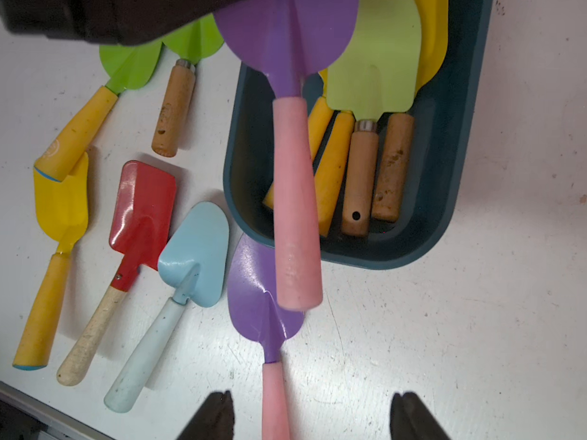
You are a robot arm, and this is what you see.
If the two were slid sideways, each keeping its distance from the camera, until they overlapped in the picture, which of the light blue shovel located at (x=193, y=257) or the purple-bladed shovel located at (x=288, y=28) would be partly hidden?
Answer: the light blue shovel
If a cloth is pulled across the picture starting from the left edge, which gets covered first: the purple-bladed shovel located at (x=288, y=28) or the light blue shovel located at (x=193, y=257)?
Answer: the light blue shovel
Suppose the purple-bladed shovel located at (x=288, y=28) were placed in the purple shovel located at (x=266, y=324)'s spot. Would it appear smaller in the camera image than it does now?
Answer: yes
After rotating the photo 90 degrees counterclockwise, is the light blue shovel located at (x=193, y=257) lower or higher than the purple-bladed shovel located at (x=288, y=28)?
Answer: lower
